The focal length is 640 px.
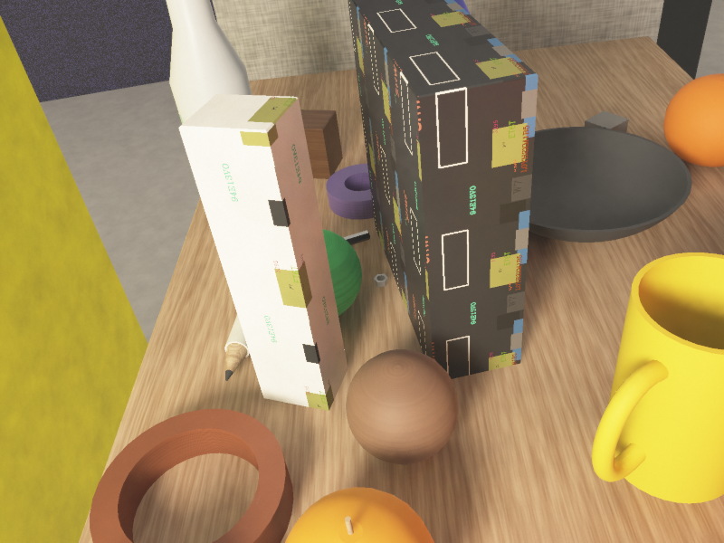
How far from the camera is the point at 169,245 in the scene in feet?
7.273

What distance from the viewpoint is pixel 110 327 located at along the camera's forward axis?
104.4 cm

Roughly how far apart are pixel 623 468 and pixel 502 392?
3.80 inches

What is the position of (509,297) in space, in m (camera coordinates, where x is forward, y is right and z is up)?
(0.380, 0.087, -0.015)

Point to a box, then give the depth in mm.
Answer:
[270, 241], 328 mm

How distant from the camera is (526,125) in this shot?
12.31 inches

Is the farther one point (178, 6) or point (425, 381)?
point (178, 6)

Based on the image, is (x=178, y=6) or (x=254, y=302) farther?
(x=178, y=6)

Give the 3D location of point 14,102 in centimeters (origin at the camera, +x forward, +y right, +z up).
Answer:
(83.3, -44.9, 21.8)

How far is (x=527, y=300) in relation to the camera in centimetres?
46.6

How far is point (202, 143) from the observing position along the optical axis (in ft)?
0.989

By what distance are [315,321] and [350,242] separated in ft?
0.592

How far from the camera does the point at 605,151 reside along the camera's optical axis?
0.571 m

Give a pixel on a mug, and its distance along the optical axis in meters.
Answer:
(683, 376), 0.283 meters

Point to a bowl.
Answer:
(602, 184)

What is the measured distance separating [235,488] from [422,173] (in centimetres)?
20.8

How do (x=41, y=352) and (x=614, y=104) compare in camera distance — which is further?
(x=41, y=352)

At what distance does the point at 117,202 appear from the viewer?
8.170 feet

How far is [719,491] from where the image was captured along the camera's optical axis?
331mm

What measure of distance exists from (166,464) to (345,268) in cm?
16.6
